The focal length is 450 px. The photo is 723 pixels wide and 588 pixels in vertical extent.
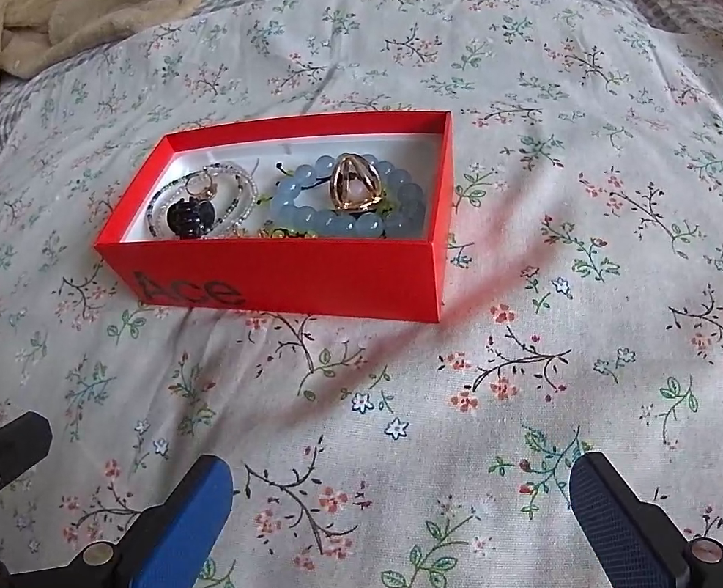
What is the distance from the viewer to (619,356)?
7.16 inches

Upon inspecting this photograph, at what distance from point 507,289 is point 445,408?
66 mm

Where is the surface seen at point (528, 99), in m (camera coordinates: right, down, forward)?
(0.130, -0.160, 0.323)

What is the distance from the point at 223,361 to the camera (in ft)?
0.71

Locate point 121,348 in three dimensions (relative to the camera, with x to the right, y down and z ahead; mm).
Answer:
(-142, 29, 239)

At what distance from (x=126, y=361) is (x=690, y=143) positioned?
403 mm

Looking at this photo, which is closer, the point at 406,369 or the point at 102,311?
the point at 406,369

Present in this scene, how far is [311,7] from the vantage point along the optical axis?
41.3 centimetres

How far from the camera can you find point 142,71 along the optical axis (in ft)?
1.50

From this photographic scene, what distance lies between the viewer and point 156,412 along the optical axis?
0.21 meters

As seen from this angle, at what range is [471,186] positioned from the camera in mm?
257

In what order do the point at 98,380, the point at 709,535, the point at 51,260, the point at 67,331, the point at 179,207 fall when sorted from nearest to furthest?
the point at 709,535 < the point at 179,207 < the point at 98,380 < the point at 67,331 < the point at 51,260

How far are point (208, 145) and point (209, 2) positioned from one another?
16.25 inches

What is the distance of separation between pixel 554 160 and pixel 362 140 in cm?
12.1

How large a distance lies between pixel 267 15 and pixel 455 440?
461 millimetres

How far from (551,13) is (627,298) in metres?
0.33

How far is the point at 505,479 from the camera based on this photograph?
16.1 cm

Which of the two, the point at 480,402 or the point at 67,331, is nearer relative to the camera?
the point at 480,402

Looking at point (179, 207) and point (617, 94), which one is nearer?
point (179, 207)

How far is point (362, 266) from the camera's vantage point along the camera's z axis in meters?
0.18

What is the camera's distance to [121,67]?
1.535 ft

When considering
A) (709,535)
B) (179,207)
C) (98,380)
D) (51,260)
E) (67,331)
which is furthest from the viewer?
(51,260)

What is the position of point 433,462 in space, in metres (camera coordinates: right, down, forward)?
(0.028, 0.068, 0.172)
